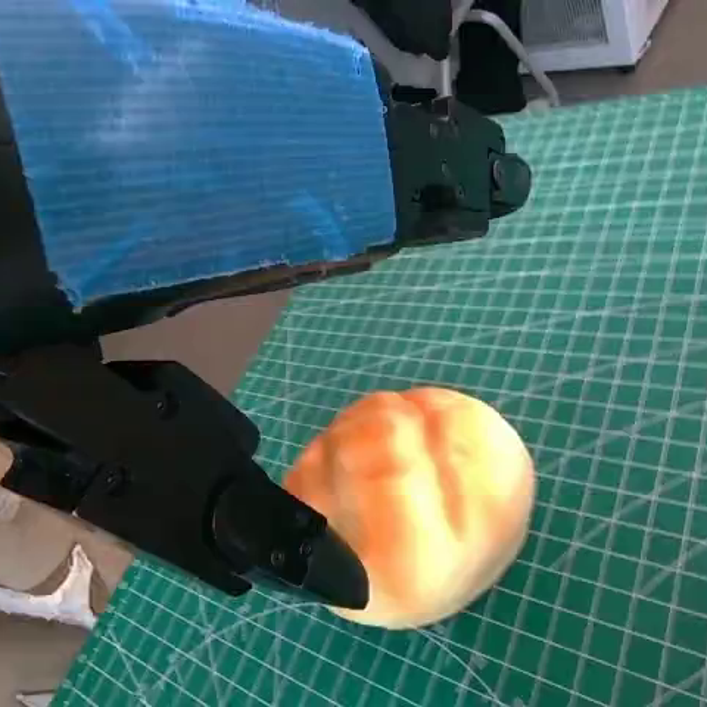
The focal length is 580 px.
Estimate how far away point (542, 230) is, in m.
0.26
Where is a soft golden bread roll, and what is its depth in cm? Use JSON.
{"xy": [421, 477], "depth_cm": 15.6}
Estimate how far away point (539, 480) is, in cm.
19.0
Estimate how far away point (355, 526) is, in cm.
15.7
